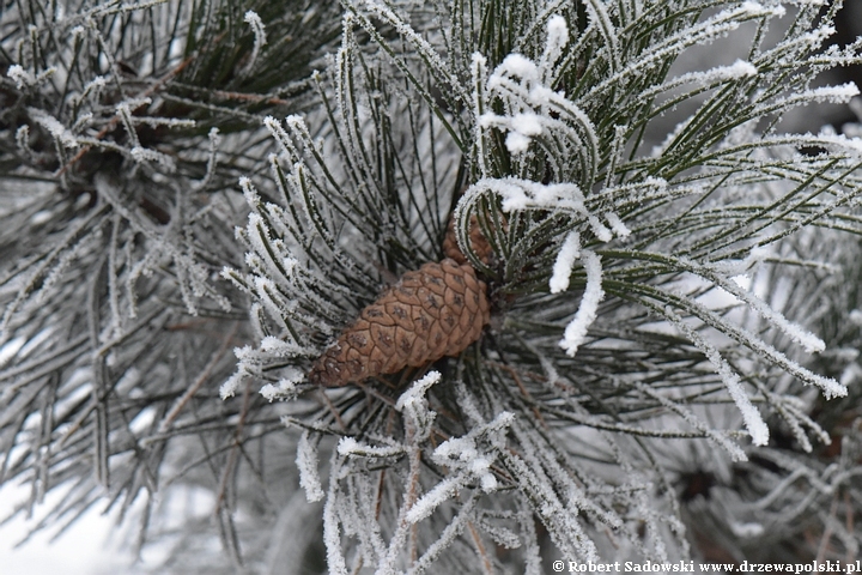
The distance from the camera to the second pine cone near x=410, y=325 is 39 centimetres.
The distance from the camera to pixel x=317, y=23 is 45 centimetres.
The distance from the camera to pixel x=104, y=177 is 46 centimetres.
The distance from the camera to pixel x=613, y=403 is 45 centimetres.
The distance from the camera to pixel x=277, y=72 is 45 centimetres.
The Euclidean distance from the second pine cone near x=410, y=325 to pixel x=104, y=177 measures 15 centimetres.
